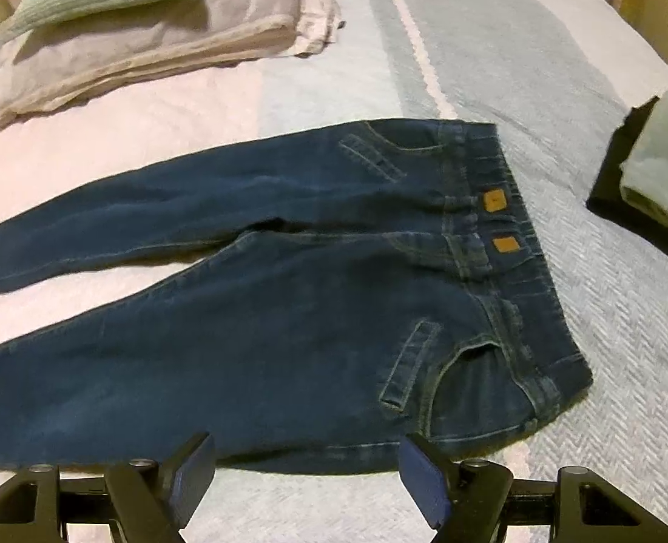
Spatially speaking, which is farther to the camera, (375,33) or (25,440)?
(375,33)

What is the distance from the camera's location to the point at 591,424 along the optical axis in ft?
1.174

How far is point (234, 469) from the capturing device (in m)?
0.375

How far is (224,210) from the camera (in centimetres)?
52.2

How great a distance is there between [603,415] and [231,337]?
38.0 cm

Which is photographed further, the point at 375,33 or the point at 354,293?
the point at 375,33

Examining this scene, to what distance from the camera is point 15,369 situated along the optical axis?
0.435 metres

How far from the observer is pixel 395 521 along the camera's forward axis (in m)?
0.339

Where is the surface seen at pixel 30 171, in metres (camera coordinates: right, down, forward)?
(-0.553, -0.204, 0.677)

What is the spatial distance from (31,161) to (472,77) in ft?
2.615

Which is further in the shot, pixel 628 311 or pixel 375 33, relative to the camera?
pixel 375 33

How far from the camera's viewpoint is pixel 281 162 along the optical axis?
56.3cm

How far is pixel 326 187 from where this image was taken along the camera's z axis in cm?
52.8

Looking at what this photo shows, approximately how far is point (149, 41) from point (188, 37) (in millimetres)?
78

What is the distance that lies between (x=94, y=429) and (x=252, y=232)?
0.899 ft

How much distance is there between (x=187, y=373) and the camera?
0.418m

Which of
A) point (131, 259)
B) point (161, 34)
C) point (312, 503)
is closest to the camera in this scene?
point (312, 503)

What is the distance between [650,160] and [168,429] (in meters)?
0.636

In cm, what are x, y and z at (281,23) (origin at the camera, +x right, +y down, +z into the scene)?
(-8.2, -43.9, 69.6)

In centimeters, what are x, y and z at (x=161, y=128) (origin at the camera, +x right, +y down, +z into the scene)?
(-27.6, -24.0, 67.1)

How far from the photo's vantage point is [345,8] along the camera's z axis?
32.66 inches

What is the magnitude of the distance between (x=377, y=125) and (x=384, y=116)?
55mm

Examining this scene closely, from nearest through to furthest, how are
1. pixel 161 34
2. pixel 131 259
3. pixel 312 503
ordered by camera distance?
pixel 312 503 → pixel 131 259 → pixel 161 34
